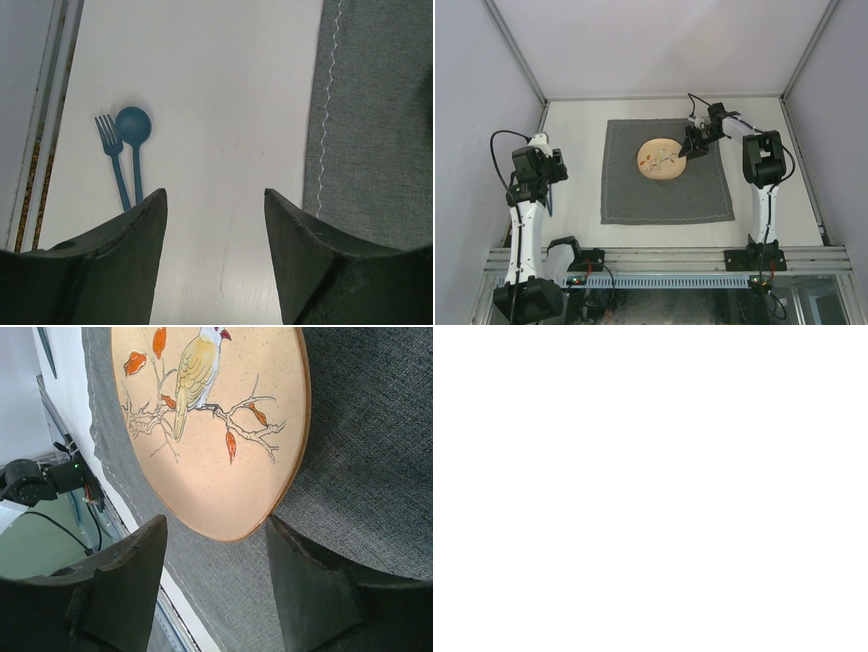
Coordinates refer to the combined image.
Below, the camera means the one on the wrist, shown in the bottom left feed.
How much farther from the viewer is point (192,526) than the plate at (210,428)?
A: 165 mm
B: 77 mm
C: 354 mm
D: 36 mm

D

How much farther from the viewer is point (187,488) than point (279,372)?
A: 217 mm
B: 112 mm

B

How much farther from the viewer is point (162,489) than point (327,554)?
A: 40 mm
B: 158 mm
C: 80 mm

B

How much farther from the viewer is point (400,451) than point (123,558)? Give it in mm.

24 mm

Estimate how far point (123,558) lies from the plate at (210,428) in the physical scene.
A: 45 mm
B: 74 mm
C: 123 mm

C

